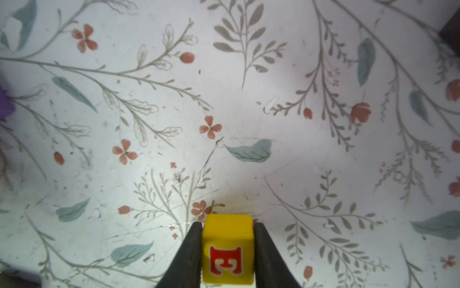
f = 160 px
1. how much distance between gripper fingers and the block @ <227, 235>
1.4 cm in a straight line.
